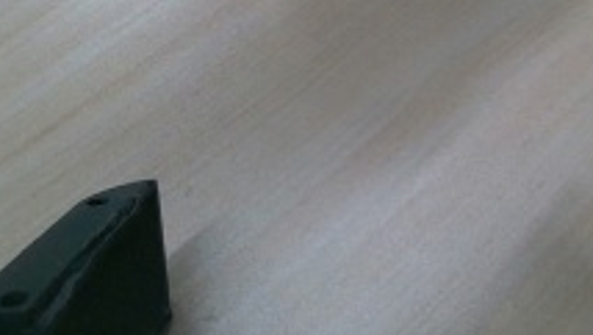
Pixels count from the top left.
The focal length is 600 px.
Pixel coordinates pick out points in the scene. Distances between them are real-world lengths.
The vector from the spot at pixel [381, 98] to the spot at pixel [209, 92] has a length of 1.5 inches.
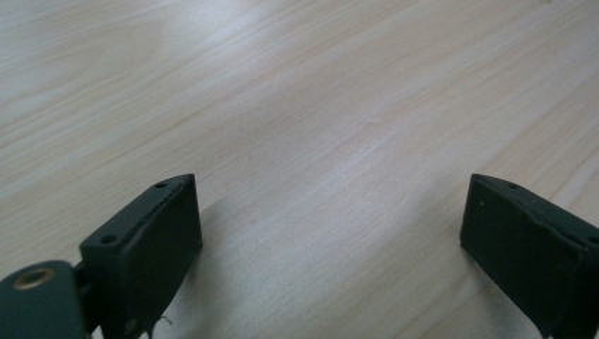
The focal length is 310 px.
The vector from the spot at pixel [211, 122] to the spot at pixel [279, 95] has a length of 1.3 inches.
